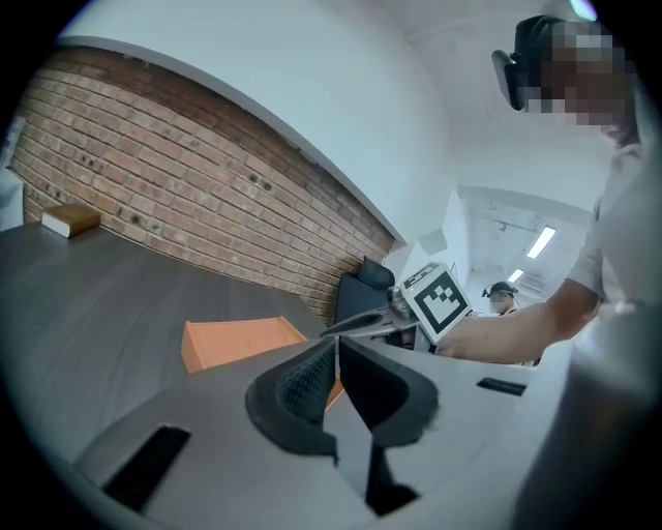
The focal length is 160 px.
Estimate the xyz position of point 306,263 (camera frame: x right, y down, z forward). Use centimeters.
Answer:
(-13.9, 0.2, 85.2)

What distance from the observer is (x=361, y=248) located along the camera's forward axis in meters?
1.066

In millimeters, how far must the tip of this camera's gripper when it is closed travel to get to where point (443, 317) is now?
118

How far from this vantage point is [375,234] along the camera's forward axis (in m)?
1.113

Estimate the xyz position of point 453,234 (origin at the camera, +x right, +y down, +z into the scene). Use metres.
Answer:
(1.121, -0.264, 1.220)

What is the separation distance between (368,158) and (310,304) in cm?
89.8

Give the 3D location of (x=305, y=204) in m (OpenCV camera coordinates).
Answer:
(-0.131, -0.292, 0.745)

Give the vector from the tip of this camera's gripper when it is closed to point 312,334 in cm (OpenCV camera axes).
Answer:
(-7.8, 21.2, 43.5)

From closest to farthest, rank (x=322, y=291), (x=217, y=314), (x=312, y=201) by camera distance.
(x=217, y=314) < (x=312, y=201) < (x=322, y=291)

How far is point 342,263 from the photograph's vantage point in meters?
1.006

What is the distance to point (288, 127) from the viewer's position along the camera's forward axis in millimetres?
477

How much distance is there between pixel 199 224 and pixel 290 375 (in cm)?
70.2

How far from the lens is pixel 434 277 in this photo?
15.2cm

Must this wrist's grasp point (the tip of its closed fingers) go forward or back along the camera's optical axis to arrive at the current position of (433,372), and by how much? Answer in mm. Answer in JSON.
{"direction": "back", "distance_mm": 55}

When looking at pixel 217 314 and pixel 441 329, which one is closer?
pixel 441 329

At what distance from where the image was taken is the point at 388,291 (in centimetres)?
22.4

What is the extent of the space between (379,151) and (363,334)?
0.926m

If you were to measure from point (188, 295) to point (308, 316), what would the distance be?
0.476 metres

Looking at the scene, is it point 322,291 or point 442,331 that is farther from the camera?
point 322,291

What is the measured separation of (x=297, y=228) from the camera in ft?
2.495

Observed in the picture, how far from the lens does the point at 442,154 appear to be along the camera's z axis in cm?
117.1

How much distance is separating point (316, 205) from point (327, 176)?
168 millimetres

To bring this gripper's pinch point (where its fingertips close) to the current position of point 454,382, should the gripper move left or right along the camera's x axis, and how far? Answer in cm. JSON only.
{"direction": "right", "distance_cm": 4.3}

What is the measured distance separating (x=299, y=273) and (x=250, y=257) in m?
0.275

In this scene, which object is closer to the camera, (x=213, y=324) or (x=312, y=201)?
(x=213, y=324)

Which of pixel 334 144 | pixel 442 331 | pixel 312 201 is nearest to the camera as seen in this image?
pixel 442 331

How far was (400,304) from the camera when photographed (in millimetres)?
182
